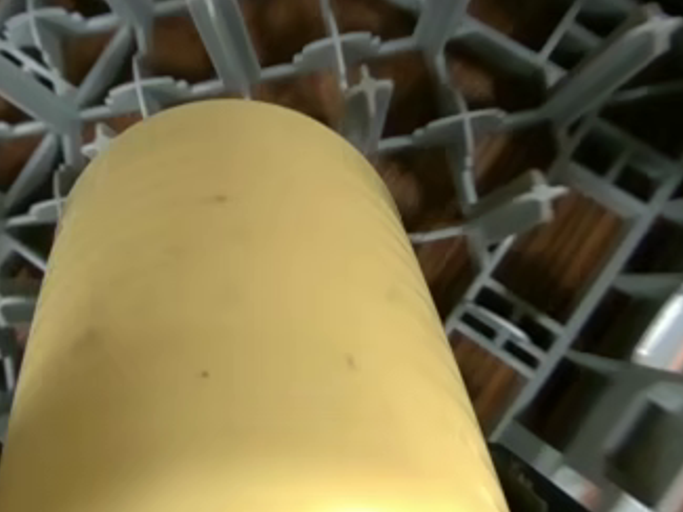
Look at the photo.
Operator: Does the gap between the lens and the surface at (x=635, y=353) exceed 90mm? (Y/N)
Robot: Y
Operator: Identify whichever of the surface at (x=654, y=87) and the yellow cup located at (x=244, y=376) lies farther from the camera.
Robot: surface at (x=654, y=87)
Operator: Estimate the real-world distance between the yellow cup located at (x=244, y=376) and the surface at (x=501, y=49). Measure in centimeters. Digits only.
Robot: 20.3
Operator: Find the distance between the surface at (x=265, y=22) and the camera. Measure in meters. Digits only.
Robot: 0.257
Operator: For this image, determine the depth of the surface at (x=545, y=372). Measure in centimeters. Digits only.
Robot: 24.0
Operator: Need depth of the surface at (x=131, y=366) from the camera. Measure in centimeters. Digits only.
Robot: 7.3
